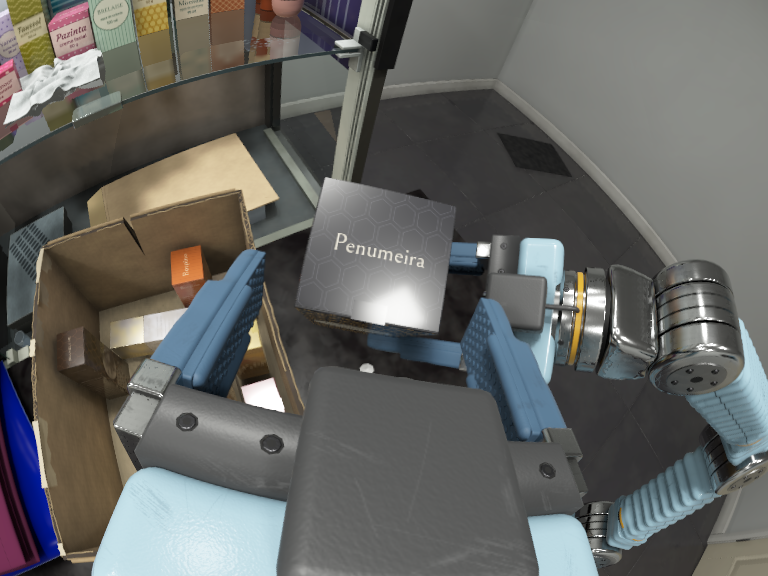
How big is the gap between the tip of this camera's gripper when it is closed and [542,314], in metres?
0.100

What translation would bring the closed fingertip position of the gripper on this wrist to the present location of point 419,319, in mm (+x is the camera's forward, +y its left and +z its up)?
(-8, -21, -7)

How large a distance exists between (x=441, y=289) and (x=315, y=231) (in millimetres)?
59

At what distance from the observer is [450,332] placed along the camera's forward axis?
1.922ft

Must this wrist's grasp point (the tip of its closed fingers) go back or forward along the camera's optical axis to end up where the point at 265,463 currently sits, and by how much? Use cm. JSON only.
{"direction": "back", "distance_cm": 10.0}

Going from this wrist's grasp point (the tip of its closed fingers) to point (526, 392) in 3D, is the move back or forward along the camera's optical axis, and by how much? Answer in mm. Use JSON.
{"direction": "back", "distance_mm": 50}

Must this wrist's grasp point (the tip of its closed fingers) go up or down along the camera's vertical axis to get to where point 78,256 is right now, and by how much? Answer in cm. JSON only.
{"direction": "up", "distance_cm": 4.7}

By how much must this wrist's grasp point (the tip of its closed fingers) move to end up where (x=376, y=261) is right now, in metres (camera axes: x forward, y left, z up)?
(-0.008, -0.003, 0.017)

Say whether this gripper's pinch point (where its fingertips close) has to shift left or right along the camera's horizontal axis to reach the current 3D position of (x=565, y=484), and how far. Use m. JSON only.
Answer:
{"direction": "right", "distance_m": 0.048}

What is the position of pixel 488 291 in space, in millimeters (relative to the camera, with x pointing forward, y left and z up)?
(204, -61, -2)

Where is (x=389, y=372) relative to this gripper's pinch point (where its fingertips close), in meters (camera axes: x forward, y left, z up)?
(0.372, -0.015, -0.121)

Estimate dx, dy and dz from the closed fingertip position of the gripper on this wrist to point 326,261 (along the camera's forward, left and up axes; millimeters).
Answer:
(-11, 17, 17)

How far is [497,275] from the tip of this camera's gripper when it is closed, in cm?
8.7

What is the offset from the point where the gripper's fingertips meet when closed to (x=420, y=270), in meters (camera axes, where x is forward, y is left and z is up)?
(-0.005, -0.022, 0.013)

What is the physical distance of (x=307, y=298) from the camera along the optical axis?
14.4 centimetres

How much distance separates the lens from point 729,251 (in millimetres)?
1532

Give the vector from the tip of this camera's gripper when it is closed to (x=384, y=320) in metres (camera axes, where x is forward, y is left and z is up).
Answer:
(-0.011, -0.007, -0.007)

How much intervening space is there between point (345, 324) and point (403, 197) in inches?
3.35

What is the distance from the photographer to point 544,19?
1.924m

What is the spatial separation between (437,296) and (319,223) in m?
0.059
